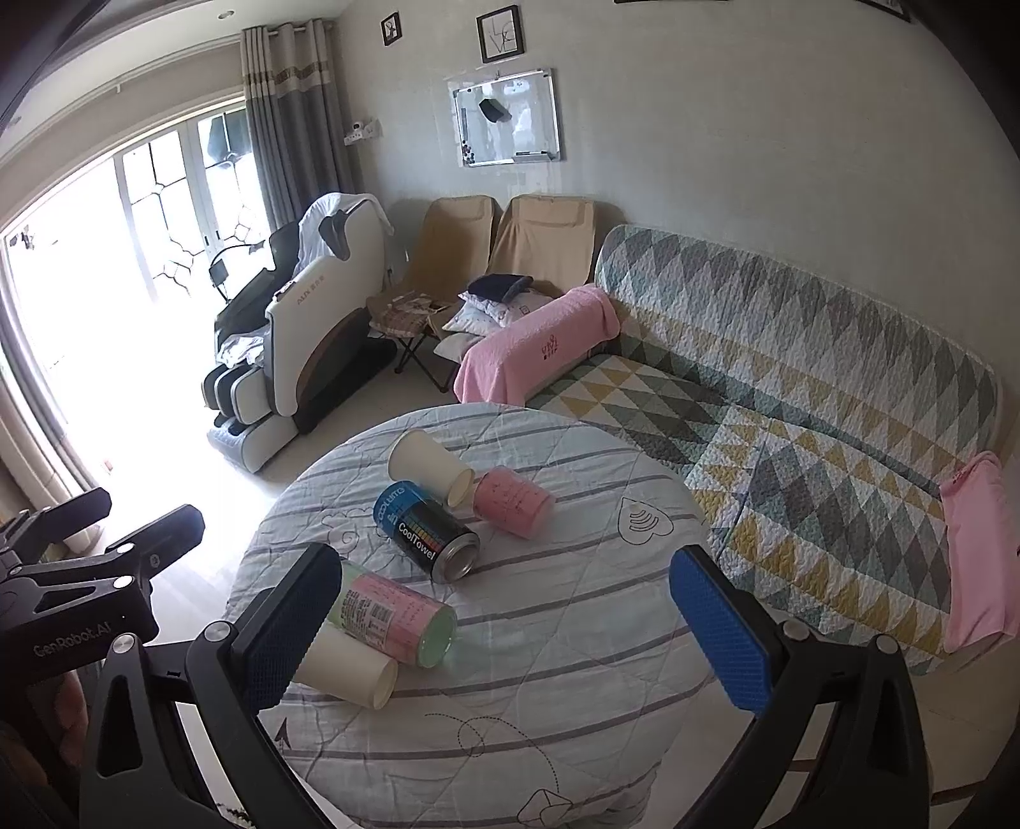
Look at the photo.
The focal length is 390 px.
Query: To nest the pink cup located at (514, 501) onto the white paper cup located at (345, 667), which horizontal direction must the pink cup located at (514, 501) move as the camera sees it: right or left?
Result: left
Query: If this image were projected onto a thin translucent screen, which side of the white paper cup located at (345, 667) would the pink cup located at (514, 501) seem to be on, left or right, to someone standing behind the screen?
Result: left
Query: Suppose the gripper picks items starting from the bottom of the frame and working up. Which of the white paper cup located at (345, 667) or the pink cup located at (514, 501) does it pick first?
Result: the white paper cup
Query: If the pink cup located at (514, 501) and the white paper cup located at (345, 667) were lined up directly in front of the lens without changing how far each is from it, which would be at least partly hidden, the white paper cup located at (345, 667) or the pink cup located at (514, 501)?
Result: the pink cup
